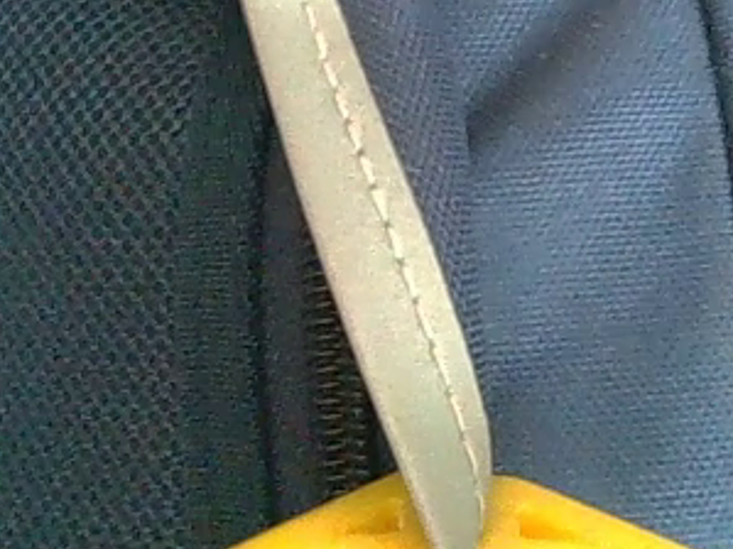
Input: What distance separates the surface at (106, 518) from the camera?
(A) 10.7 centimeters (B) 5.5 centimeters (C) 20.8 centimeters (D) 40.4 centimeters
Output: A
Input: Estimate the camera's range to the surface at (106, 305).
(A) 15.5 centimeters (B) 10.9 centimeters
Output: B
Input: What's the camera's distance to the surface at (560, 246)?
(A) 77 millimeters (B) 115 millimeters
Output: B
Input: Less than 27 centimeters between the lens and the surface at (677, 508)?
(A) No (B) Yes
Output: B
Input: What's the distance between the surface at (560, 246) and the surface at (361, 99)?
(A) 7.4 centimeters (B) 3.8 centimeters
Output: B
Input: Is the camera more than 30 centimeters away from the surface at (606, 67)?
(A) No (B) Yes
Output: A
